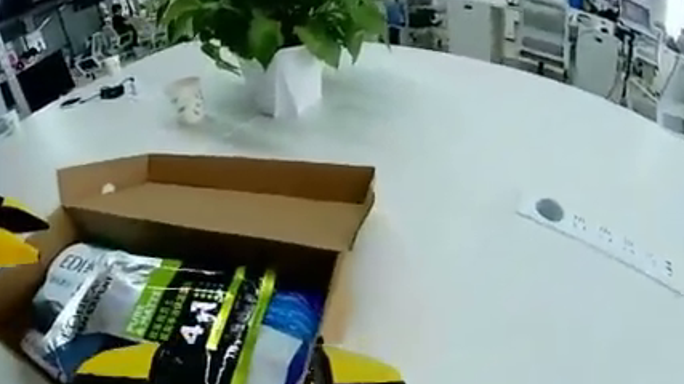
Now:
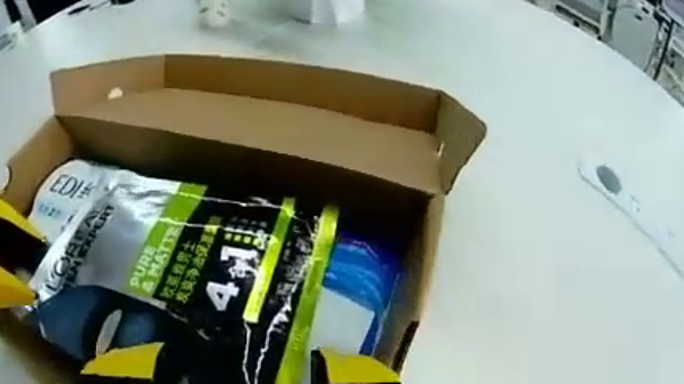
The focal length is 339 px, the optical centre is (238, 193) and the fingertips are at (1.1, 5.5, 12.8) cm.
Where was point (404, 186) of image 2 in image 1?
[322, 248]
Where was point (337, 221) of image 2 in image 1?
[275, 280]
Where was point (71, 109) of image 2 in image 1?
[74, 201]
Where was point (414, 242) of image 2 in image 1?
[328, 288]
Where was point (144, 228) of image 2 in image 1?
[136, 292]
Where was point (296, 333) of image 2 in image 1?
[243, 356]
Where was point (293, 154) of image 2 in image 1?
[240, 233]
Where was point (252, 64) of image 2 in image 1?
[218, 161]
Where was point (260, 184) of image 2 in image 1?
[222, 256]
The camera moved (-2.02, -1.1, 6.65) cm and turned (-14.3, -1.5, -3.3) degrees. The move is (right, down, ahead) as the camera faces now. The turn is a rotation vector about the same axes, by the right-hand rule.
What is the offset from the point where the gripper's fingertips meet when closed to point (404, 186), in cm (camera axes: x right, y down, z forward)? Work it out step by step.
Same point in image 1: (322, 248)
Lens distortion: too large to triangulate
Depth ≈ 14.0 cm
Right of the camera ≈ 7.5 cm
Down from the camera ≈ -0.3 cm
Offset = (right, down, depth) - fingertips = (7.5, -0.3, 14.0) - (1.1, 5.5, 12.8) = (6.4, -5.8, 1.2) cm
Between the fingers? no
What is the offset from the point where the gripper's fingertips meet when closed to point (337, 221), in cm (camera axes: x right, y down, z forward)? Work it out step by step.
Same point in image 1: (275, 280)
Lens distortion: small
Corrected for the turn = (275, 280) rotated by (14.3, 1.5, 3.3) degrees = (280, 196)
Shift in x = 280 - 337 = -57 px
Pixels from centre = 280 - 238 = 42 px
Depth = (focal length * move right - pixels from centre * move ahead) / shift = (339 * (-2.02) - 42 * 6.65) / (-57) = (-684.78 - 279.3) / (-57) = -964.08 / (-57) = 16.9 cm
Right of the camera ≈ 5.1 cm
Down from the camera ≈ 1.4 cm
Offset = (right, down, depth) - fingertips = (5.1, 1.4, 16.9) - (1.1, 5.5, 12.8) = (4.0, -4.1, 4.1) cm
Between the fingers? no
